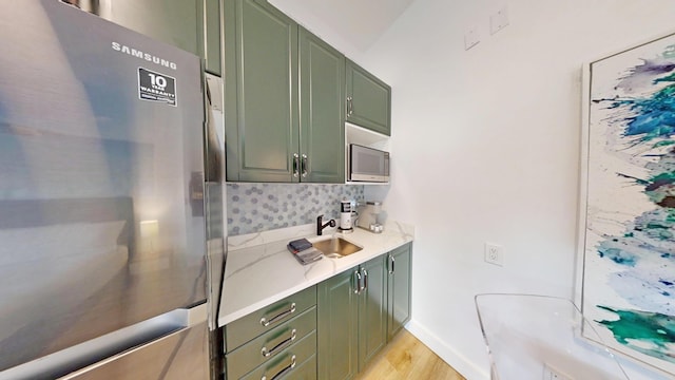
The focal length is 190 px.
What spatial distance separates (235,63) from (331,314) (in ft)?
4.46

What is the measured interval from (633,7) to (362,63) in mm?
1686

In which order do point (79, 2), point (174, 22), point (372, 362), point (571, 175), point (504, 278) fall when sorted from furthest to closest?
point (372, 362) > point (504, 278) > point (571, 175) > point (174, 22) > point (79, 2)

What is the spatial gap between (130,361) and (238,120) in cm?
88

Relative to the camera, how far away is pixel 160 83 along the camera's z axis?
16.7 inches

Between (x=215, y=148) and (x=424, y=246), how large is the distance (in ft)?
5.07

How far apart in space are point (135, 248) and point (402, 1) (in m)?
2.22

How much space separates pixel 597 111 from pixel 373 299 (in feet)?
4.76

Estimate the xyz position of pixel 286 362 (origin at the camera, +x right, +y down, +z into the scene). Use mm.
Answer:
(-229, 771, 867)

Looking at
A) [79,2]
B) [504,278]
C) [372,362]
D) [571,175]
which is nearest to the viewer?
[79,2]

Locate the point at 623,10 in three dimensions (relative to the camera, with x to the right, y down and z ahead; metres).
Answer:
(1.16, -0.73, 0.78)

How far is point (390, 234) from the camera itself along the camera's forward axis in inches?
65.1

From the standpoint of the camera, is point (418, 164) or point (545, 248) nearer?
point (545, 248)

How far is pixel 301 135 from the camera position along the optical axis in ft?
3.89

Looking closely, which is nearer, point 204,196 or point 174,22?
point 204,196

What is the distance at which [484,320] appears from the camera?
3.30 ft

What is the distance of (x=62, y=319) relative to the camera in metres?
0.33

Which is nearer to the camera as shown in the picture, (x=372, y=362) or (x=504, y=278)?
(x=504, y=278)

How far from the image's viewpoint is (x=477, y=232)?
1.26 metres

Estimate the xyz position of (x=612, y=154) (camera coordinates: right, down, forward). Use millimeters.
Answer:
(1121, -144, 791)

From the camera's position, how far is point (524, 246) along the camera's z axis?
1.07 m

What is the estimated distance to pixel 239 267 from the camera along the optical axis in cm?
104

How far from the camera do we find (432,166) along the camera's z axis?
1.47 m
